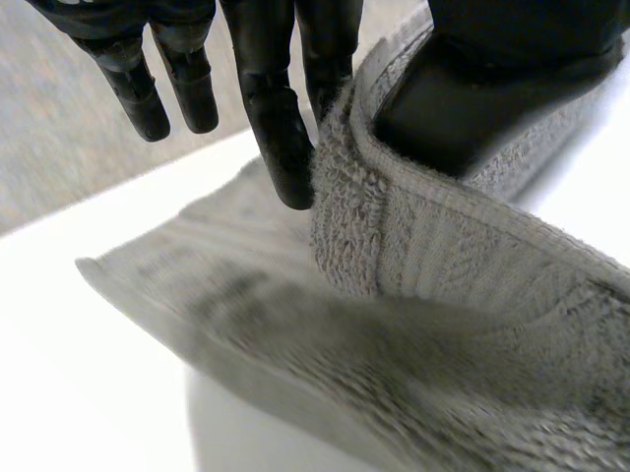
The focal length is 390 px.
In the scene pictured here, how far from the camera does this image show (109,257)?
1.081 ft

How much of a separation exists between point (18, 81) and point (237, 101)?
32.3cm

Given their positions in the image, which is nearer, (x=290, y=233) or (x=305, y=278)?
(x=305, y=278)

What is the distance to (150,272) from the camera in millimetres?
280

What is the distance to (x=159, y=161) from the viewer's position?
67.5cm

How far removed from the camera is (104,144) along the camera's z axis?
2.066 ft

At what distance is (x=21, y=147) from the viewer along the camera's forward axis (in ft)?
1.92

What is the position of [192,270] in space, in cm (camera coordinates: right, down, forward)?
(-8.4, 2.2, 26.3)

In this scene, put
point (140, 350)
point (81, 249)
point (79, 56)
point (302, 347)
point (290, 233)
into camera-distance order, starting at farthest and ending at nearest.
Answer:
point (79, 56), point (81, 249), point (290, 233), point (140, 350), point (302, 347)

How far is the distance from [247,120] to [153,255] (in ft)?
1.53

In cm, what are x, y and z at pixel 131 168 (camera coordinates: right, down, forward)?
(-31.6, -12.1, 65.9)

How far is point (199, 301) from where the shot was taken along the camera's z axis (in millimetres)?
227

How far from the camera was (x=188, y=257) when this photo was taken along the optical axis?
284 mm

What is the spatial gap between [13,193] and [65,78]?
198 millimetres

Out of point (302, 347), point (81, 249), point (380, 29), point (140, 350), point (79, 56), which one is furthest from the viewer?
point (380, 29)

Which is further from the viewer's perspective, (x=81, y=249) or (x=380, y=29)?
(x=380, y=29)

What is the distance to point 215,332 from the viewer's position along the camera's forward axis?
196 millimetres

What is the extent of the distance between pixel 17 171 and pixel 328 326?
25.49 inches

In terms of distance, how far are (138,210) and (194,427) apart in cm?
36.4

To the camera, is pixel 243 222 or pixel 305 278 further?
pixel 243 222

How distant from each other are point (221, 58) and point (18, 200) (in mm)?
401

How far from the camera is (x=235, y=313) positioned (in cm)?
20.3

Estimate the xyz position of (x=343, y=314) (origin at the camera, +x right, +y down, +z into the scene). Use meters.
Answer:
(0.012, 0.034, 0.177)
